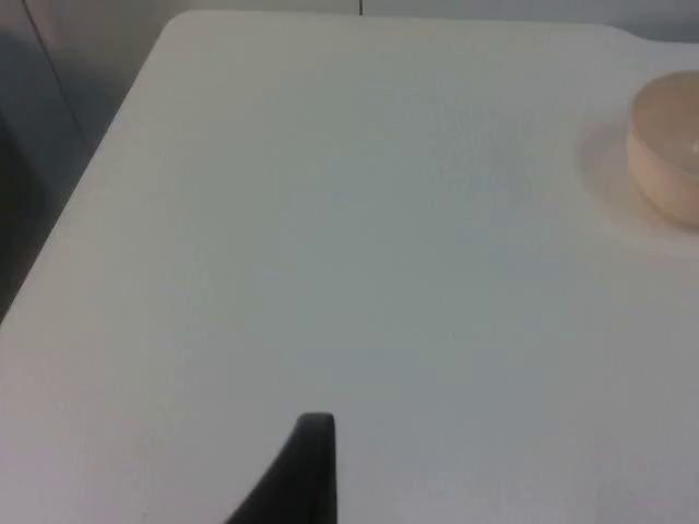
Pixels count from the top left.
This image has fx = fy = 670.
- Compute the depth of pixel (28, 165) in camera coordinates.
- 0.983 metres
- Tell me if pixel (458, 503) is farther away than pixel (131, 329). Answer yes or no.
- no
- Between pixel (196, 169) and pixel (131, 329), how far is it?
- 0.171 metres
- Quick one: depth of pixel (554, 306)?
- 0.485 metres
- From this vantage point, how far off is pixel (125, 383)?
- 0.447 metres
